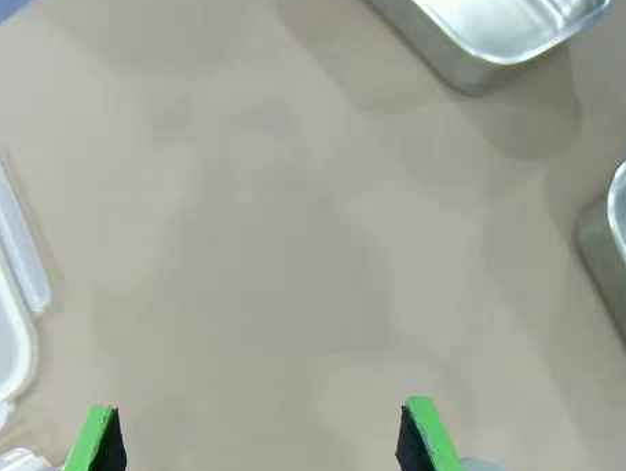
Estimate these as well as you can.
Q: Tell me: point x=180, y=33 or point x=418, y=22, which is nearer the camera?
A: point x=418, y=22
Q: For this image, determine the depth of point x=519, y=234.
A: 26.1 cm
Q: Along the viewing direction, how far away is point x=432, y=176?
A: 26.7 cm
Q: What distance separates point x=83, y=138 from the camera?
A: 27.4 cm
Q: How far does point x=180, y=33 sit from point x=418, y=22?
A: 14.4 cm
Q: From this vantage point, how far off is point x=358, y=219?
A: 26.3 cm
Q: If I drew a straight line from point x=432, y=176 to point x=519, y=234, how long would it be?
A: 5.8 cm
